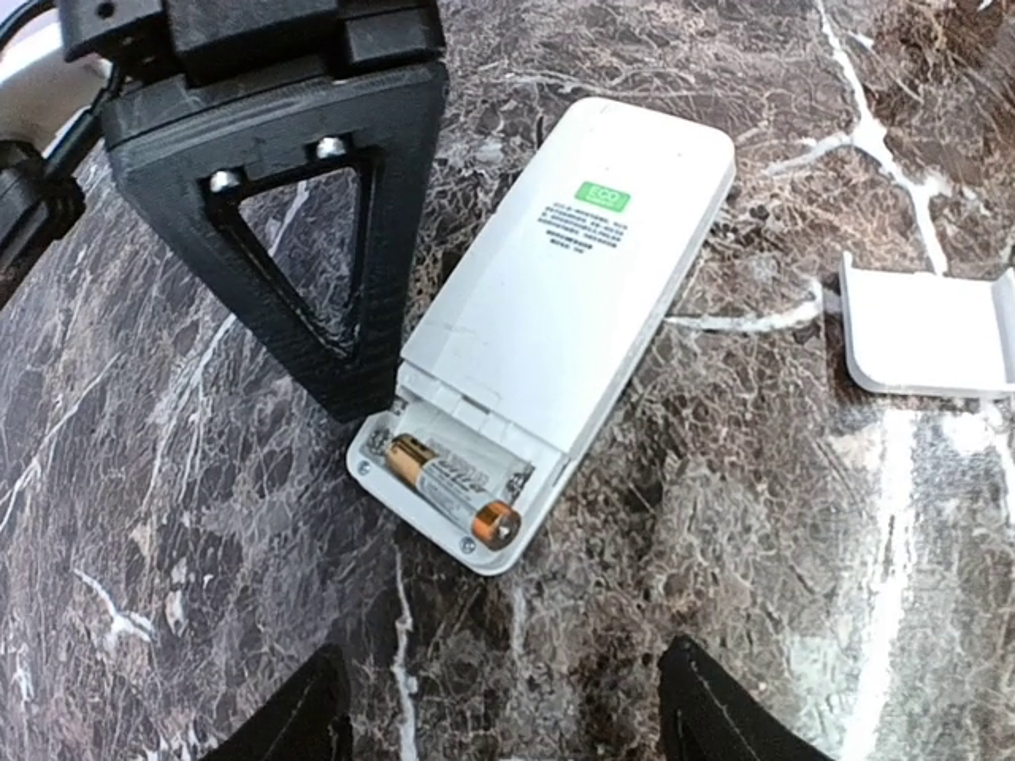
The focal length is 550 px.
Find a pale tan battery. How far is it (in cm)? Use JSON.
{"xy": [435, 476], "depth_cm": 13.1}
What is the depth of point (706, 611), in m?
0.114
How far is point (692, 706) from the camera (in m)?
0.076
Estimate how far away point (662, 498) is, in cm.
12.7
